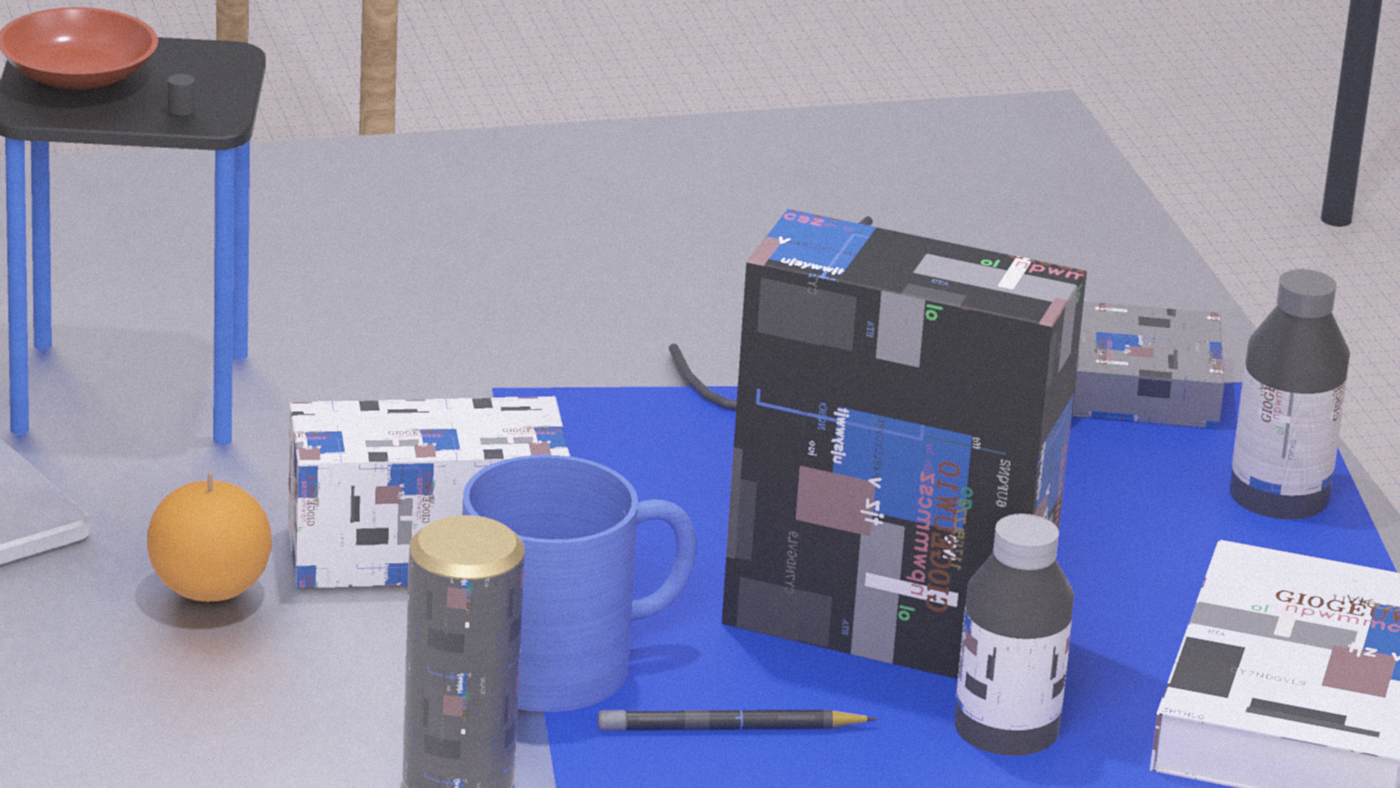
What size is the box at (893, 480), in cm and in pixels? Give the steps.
True size ≈ 21.6 cm
Opposite edges: (874, 659), (920, 236)
Size in the image = √((920 − 874)² + (659 − 236)²) = 425 px
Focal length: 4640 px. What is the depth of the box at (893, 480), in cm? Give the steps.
Depth = focal length × true size ÷ size in the image = 4640 × 21.6 ÷ 425 = 235.8 cm
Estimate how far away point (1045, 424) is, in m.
2.225
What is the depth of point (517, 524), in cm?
229.2
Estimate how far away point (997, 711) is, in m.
2.230
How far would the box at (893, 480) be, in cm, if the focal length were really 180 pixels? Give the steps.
Depth = focal length × true size ÷ size in the image = 180 × 21.6 ÷ 425 = 9.1 cm
